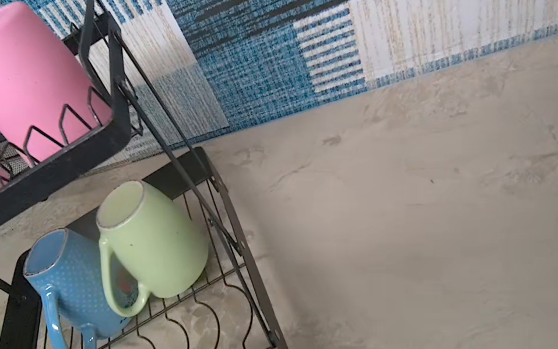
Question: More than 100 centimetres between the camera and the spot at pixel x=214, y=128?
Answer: no

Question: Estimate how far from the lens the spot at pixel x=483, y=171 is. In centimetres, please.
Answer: 41.5 centimetres

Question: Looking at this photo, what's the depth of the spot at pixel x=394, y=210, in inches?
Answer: 16.4 inches

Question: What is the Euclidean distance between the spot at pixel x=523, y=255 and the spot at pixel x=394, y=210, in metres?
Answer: 0.111 metres

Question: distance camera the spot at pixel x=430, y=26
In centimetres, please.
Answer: 52.1 centimetres

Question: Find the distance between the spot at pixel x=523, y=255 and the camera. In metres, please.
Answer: 0.350 metres

